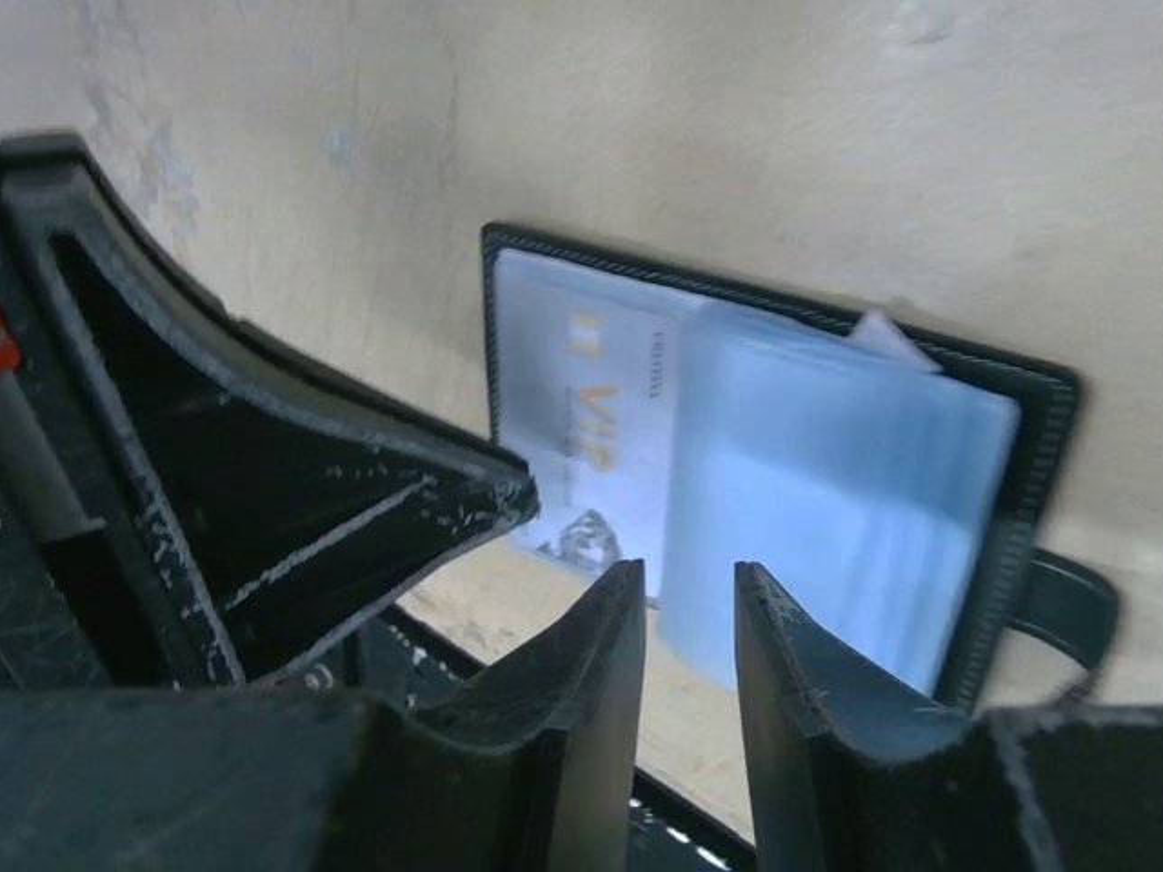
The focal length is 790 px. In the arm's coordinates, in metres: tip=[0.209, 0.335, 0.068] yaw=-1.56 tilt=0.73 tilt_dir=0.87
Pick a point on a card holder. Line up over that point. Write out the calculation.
Card holder: at (1036, 594)
Where the gripper would land: (803, 498)
Error right in the picture ≈ 0.052 m
Error up in the picture ≈ -0.014 m
Picture right, in the arm's axes = (cos(yaw), sin(yaw)) = (cos(-1.56), sin(-1.56)) = (0.011, -1.000)
Picture up, in the arm's axes = (-sin(yaw), cos(yaw)) = (1.000, 0.011)
Move = error right · picture right + error up · picture up = 0.052 · (0.011, -1.000) + (-0.014) · (1.000, 0.011) = (-0.013, -0.052) m
Goal = tip + move = (0.209, 0.335) + (-0.013, -0.052) = (0.196, 0.283) m
Length of the move = √((-0.013)² + (-0.052)²) = 0.054 m
Already lined up (within 0.02 m)? 0.054 ≥ 0.02, so no
